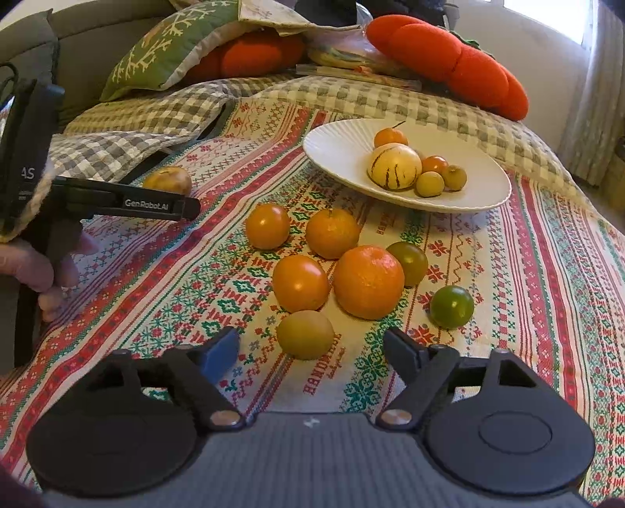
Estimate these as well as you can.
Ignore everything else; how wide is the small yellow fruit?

Approximately 0.029 m

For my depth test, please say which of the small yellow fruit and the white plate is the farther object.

The white plate

